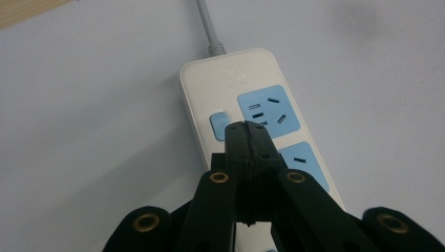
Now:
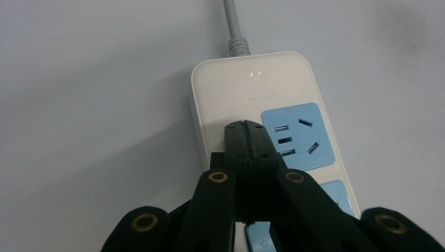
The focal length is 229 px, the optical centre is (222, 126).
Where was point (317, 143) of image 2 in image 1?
[284, 115]
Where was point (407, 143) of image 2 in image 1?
[371, 113]
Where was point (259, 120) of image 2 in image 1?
[236, 102]
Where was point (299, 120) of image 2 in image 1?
[268, 99]
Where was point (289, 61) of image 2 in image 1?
[256, 55]
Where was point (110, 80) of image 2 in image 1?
[118, 88]
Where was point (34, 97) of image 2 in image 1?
[61, 107]
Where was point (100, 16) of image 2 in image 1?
[105, 40]
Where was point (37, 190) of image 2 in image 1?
[70, 177]
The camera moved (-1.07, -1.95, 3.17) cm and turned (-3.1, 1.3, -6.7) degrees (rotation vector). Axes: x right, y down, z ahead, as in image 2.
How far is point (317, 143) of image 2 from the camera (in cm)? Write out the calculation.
Match in image 1: (284, 115)
Lens distortion: small
Corrected for the turn = (284, 115) rotated by (3.1, -1.3, 6.7) degrees = (280, 110)
Disparity in x = 280 - 317 = -37 px
Pixels from centre = 280 - 222 = 58 px
Depth = (focal length * move right - pixels from centre * move ahead) / disparity = (229 * (-1.07) - 58 * 3.17) / (-37) = (-245.03 - 183.86) / (-37) = -428.89 / (-37) = 11.6 cm
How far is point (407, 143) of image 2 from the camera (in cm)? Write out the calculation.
Match in image 1: (371, 113)
Lens distortion: small
Corrected for the turn = (371, 113) rotated by (3.1, -1.3, 6.7) degrees = (365, 118)
Disparity in x = 365 - 407 = -42 px
Pixels from centre = 365 - 222 = 143 px
Depth = (focal length * move right - pixels from centre * move ahead) / disparity = (229 * (-1.07) - 143 * 3.17) / (-42) = (-245.03 - 453.31) / (-42) = -698.34 / (-42) = 16.6 cm
